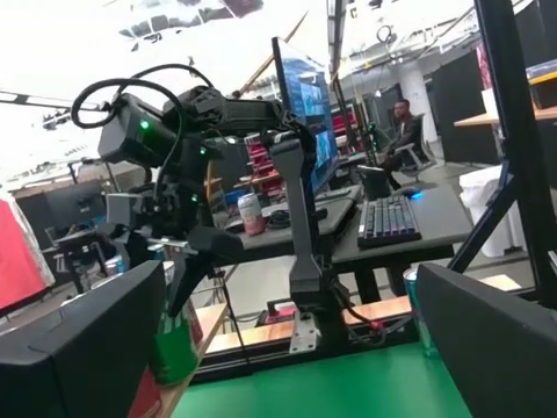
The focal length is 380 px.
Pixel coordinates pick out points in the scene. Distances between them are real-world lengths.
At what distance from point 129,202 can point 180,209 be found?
0.059 m

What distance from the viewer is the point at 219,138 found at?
507 mm

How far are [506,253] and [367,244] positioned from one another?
2.243m

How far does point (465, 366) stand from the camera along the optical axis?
0.088 m

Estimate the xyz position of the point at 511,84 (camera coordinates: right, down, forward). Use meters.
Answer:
(0.333, -0.179, 0.556)

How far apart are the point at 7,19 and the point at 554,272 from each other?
4.192 metres

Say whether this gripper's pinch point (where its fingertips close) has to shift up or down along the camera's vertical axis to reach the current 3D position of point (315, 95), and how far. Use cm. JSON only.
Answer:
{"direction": "up", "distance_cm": 38.2}

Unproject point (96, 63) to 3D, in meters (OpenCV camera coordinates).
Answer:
(-1.974, -1.582, 3.965)

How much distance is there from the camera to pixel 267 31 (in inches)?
163.58

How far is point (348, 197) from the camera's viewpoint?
4.354 feet

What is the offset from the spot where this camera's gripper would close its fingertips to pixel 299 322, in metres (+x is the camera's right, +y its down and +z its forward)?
(0.039, 0.214, 0.669)

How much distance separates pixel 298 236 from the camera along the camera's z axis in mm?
669

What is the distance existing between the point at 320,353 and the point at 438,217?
592 millimetres

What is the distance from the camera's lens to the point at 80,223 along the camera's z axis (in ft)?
12.103

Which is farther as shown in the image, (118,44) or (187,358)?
(118,44)

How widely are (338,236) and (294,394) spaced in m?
0.564

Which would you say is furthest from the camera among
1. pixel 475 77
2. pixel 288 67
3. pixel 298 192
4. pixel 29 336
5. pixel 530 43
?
pixel 475 77

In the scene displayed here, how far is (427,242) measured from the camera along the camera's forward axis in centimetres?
91.4

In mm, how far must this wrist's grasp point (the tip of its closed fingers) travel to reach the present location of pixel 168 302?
337

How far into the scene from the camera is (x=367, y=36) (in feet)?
14.856

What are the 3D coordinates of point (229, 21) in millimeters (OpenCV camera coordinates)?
(-542, -2044, 4076)

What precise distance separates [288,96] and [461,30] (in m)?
4.433

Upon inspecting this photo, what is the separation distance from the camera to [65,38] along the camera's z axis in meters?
3.595

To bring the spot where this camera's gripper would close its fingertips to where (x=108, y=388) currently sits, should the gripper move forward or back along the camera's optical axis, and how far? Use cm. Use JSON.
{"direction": "back", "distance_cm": 3.7}

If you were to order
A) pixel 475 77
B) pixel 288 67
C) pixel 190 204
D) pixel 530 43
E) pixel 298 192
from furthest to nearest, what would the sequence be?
pixel 475 77 → pixel 530 43 → pixel 288 67 → pixel 298 192 → pixel 190 204

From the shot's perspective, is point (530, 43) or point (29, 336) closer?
point (29, 336)

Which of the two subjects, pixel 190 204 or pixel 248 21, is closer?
pixel 190 204
